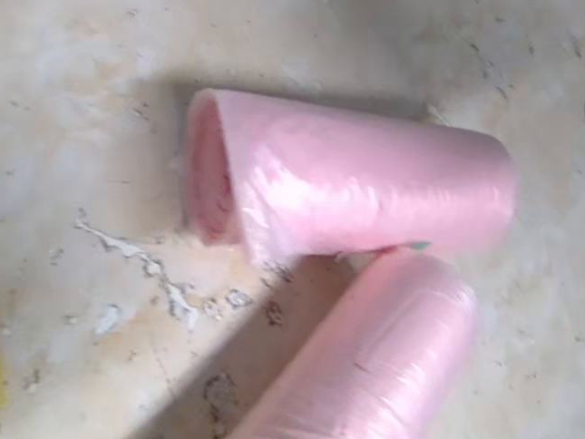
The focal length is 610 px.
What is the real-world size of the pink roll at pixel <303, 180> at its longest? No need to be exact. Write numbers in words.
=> One hundred thirty-five millimetres
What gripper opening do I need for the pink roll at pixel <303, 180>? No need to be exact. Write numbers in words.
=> Forty-nine millimetres
